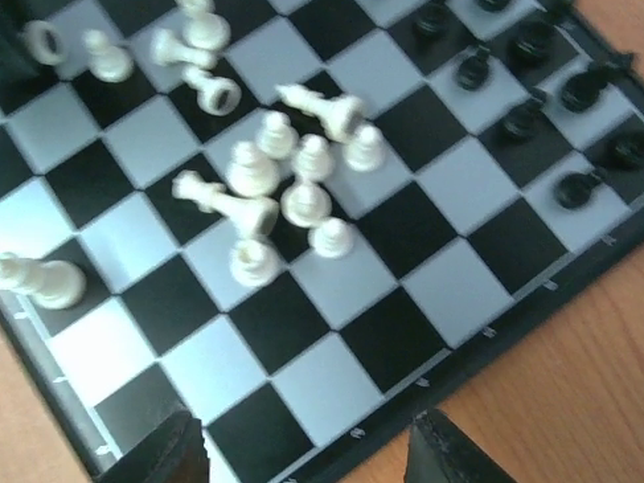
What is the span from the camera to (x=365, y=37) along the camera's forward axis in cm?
23.3

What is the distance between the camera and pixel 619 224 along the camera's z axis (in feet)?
0.712

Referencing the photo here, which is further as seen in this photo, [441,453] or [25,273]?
[25,273]

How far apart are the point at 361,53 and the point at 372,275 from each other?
0.325 feet

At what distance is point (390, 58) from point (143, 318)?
6.01 inches

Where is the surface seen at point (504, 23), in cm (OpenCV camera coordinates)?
(8.1, -9.7, 23.6)

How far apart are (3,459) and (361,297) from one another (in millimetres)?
163

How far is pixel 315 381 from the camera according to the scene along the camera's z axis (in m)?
0.200

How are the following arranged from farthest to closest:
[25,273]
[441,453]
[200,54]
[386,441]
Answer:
[200,54] > [386,441] > [25,273] > [441,453]

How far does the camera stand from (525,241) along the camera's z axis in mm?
214

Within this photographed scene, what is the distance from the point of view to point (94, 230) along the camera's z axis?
0.211 m

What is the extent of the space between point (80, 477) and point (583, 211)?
0.234 metres

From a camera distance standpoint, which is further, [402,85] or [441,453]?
[402,85]

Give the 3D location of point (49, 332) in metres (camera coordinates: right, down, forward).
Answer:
(-0.109, 0.037, 0.201)

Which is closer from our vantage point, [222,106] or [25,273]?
[25,273]

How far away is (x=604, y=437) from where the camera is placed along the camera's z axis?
0.699 ft

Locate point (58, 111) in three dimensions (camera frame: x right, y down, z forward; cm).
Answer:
(-11.5, -5.7, 22.2)

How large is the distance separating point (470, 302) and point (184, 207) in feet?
0.401

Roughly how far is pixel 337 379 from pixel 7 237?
0.148 m

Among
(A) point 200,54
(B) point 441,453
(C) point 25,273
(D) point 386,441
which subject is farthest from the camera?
(A) point 200,54

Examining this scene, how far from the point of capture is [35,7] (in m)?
0.234

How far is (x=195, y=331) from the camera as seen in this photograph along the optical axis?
0.665 ft

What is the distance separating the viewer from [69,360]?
199 millimetres
